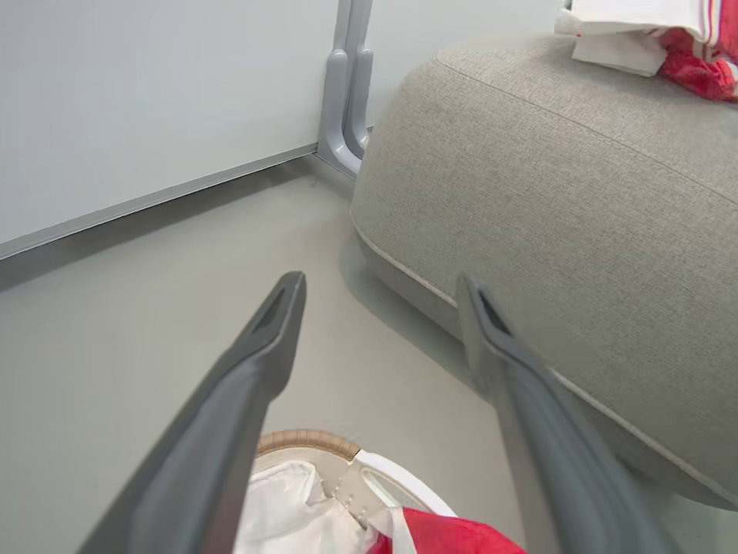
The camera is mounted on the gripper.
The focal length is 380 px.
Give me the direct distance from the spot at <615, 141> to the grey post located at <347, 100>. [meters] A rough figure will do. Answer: 0.50
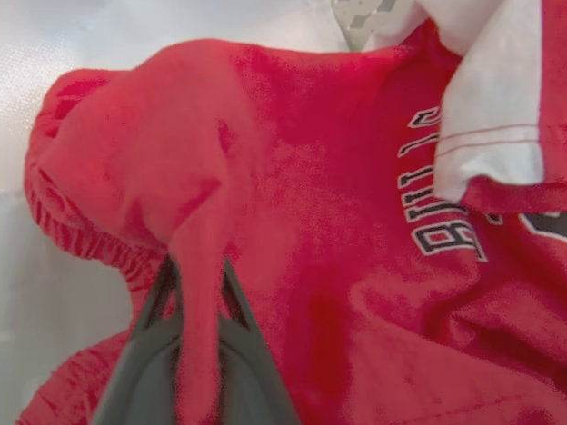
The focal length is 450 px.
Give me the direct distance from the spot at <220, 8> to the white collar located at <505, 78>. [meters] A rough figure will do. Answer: 0.12
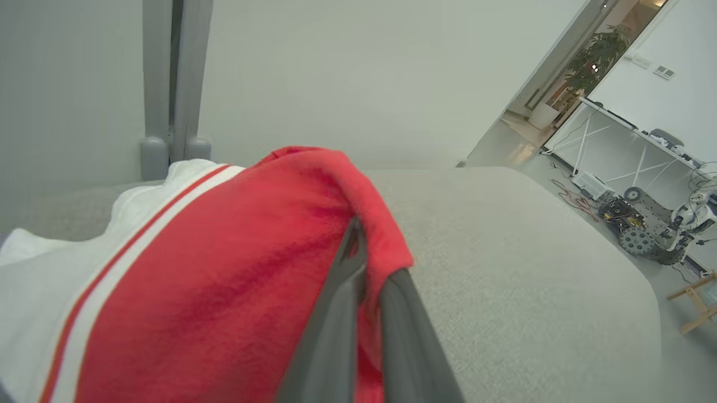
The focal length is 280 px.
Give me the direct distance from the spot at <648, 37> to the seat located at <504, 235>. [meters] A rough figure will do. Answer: 3.74
